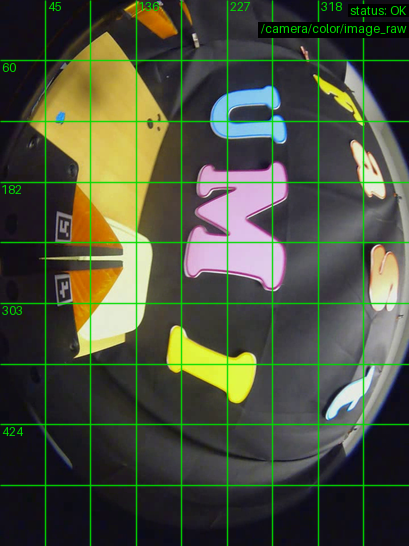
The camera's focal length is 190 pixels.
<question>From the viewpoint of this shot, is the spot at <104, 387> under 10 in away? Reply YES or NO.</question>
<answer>NO</answer>
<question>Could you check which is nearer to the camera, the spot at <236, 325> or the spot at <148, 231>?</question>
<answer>spot at <236, 325></answer>
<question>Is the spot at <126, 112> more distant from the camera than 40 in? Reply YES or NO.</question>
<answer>NO</answer>
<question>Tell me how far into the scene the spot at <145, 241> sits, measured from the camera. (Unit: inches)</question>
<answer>13.9</answer>
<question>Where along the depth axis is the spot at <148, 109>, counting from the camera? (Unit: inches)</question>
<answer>20.7</answer>
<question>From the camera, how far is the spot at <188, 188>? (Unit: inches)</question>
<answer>21.0</answer>
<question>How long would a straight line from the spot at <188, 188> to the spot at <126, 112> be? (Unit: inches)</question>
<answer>17.4</answer>
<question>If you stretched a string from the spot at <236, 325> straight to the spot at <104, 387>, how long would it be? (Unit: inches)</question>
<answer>26.4</answer>
